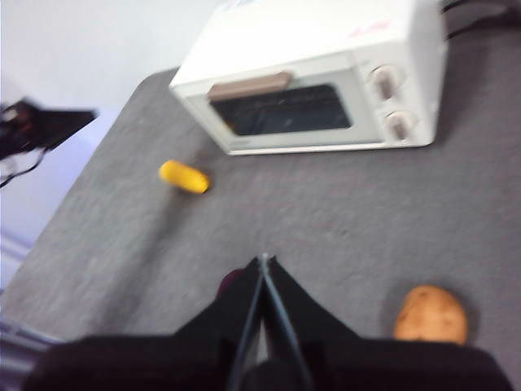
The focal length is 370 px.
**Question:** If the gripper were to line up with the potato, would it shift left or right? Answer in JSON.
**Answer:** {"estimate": "right"}

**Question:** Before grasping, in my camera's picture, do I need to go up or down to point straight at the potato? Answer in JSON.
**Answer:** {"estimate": "down"}

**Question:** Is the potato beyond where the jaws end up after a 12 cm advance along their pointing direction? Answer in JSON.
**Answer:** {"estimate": true}

